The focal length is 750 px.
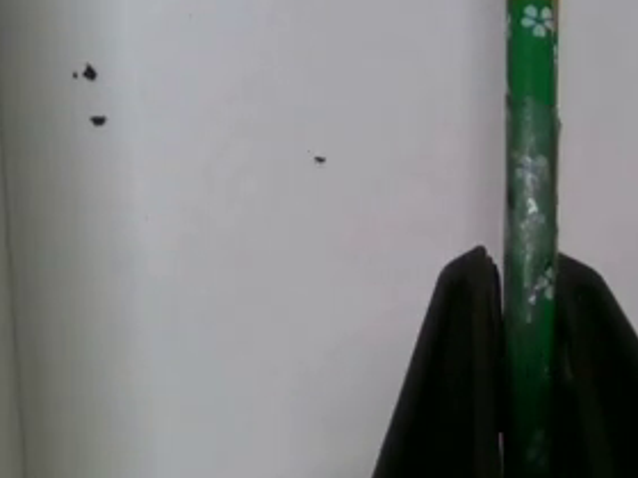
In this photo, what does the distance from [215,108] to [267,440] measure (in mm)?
93

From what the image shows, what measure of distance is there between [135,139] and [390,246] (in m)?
0.08

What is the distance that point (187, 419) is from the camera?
209 millimetres

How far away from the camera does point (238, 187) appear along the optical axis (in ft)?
0.70

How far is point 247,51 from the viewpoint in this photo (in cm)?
21.9

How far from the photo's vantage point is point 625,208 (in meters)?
0.20

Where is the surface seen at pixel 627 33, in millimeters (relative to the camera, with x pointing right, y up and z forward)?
(91, 62, 212)

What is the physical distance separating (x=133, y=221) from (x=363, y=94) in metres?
0.07

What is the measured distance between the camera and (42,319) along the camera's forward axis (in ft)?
0.71

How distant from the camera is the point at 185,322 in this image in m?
0.21

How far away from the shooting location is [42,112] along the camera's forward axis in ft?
0.73

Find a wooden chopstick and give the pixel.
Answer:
(529, 160)

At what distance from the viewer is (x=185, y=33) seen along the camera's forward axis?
0.22 metres

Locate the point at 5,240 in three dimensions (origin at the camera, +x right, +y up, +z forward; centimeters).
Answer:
(-8.2, -0.1, 21.8)

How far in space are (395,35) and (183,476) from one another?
136mm
